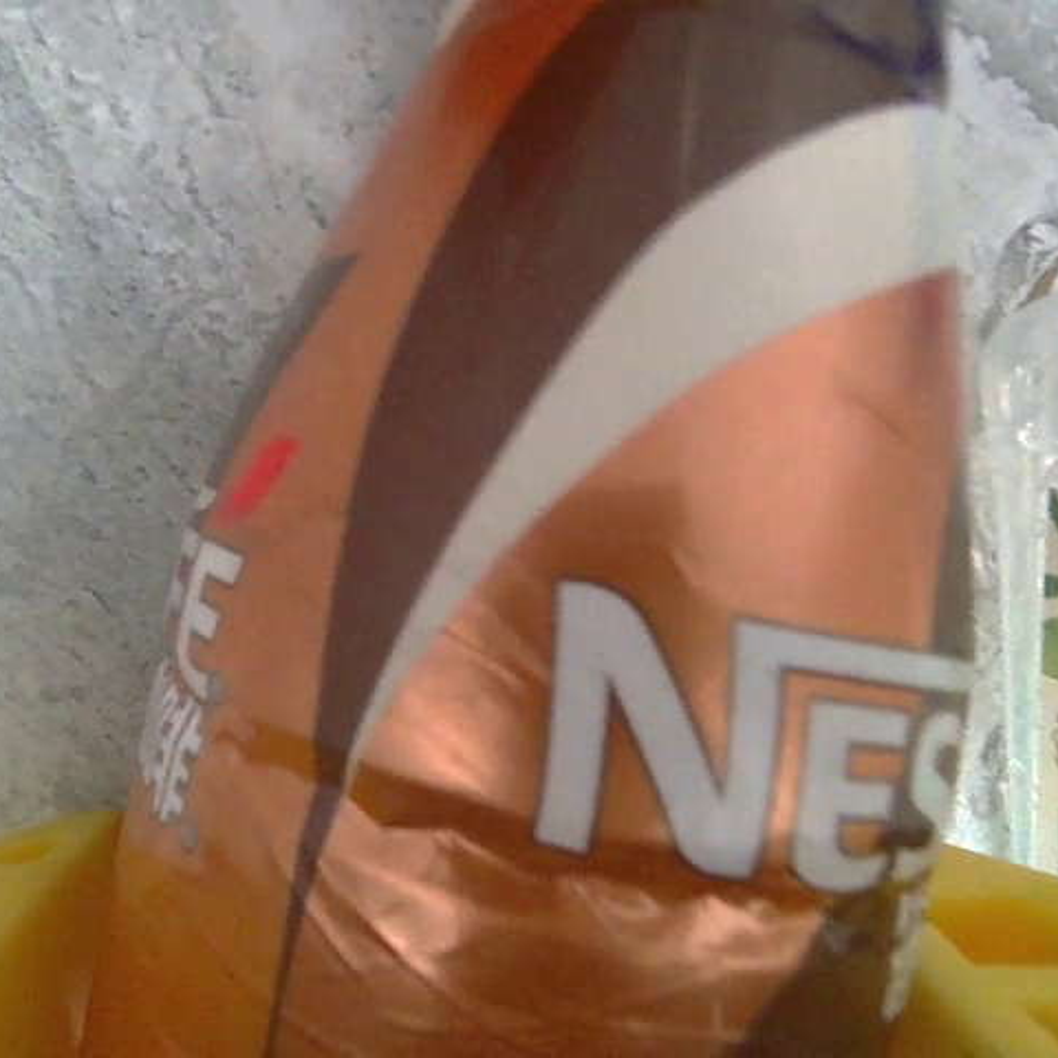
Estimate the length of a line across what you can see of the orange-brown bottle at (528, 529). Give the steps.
Actual size ≈ 5.7 cm
Opposite edges: (192, 529), (966, 529)
Apparent size = 966 - 192 = 774 px
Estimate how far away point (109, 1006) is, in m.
0.069
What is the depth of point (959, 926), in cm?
7.0
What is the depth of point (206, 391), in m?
0.087
